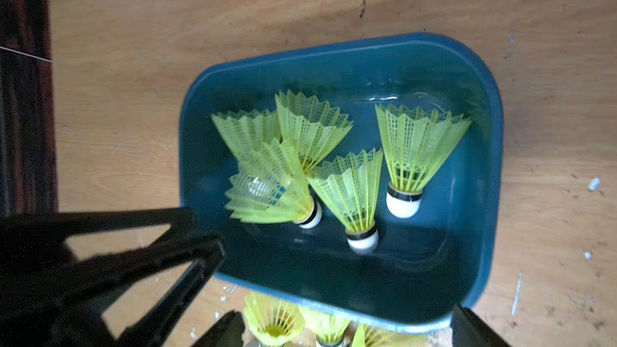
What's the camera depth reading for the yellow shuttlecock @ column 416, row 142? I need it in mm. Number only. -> 153
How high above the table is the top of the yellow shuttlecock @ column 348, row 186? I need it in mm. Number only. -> 53
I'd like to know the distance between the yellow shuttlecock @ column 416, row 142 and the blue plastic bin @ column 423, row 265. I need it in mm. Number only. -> 98
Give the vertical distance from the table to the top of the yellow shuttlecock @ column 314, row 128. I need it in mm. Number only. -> 49
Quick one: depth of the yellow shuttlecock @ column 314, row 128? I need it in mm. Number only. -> 186
